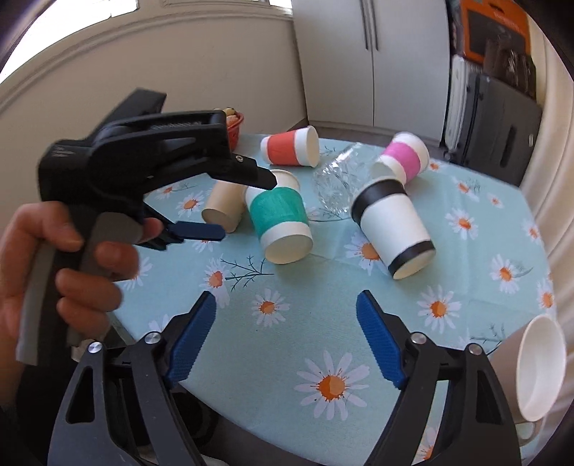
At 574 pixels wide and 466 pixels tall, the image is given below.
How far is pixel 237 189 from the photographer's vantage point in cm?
28.1

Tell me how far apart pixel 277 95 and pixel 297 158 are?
111.2 centimetres

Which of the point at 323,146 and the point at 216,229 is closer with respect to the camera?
the point at 216,229

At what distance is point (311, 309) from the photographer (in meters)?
0.21

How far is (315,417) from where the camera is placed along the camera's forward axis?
0.14 m

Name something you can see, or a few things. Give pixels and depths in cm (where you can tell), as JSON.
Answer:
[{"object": "clear bottle", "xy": [335, 179]}, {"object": "tan cup", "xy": [221, 206], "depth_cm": 26.4}, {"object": "black-banded cup", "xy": [393, 226], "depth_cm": 19.4}, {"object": "daisy-print worktop", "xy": [287, 341], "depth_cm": 19.3}, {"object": "green-banded cup", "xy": [282, 222], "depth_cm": 21.8}]

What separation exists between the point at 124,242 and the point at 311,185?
286 millimetres

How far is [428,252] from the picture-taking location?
0.575ft

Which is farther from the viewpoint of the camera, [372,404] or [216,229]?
[216,229]

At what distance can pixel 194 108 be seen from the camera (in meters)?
0.72

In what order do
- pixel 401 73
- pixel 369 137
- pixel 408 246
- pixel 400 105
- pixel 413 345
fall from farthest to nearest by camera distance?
pixel 369 137 → pixel 400 105 → pixel 401 73 → pixel 408 246 → pixel 413 345

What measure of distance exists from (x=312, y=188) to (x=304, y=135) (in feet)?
0.29

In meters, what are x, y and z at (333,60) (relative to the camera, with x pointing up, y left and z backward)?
(1.179, -0.327, -1.083)

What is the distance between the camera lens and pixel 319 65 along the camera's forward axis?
1.15 metres

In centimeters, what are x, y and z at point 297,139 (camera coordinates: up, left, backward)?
(16.1, -2.2, -33.3)

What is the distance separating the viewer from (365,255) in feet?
0.79

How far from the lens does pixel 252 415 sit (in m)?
0.15

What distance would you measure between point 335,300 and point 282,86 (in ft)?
4.65
